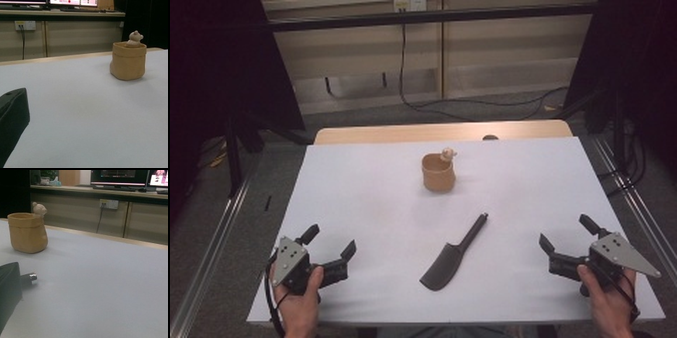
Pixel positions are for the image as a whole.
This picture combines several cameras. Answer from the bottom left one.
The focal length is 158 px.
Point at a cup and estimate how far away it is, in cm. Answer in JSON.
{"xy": [27, 232], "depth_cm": 32.8}
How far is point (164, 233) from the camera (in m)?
1.40
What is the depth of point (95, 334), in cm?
17.4
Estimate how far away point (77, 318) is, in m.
0.19
